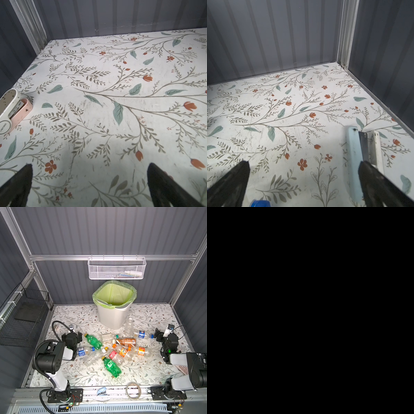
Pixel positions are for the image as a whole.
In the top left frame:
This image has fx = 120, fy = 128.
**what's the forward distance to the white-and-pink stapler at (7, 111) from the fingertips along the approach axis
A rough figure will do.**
About 3 inches.

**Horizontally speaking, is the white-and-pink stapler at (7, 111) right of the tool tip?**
No.

